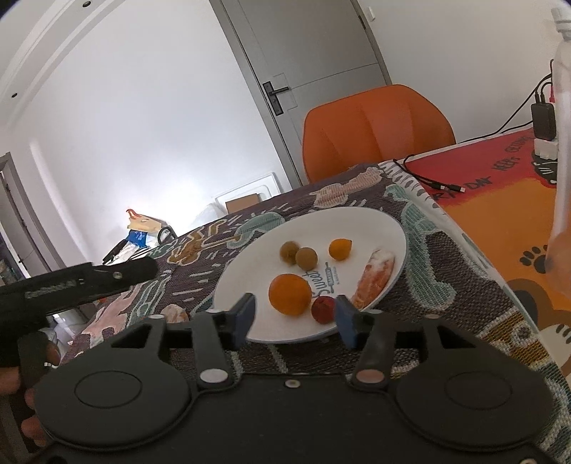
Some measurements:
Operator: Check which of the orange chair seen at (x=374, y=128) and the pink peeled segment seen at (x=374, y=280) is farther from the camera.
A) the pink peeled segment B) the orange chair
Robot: B
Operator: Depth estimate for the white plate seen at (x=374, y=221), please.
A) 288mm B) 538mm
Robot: A
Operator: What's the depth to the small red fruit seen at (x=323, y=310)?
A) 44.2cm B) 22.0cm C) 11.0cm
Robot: B
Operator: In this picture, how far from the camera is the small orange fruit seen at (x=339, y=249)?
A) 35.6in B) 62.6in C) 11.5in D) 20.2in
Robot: C
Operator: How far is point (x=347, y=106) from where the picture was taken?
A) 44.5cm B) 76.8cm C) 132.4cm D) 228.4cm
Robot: B
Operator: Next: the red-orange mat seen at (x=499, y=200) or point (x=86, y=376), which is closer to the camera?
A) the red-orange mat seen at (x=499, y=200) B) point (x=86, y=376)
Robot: B
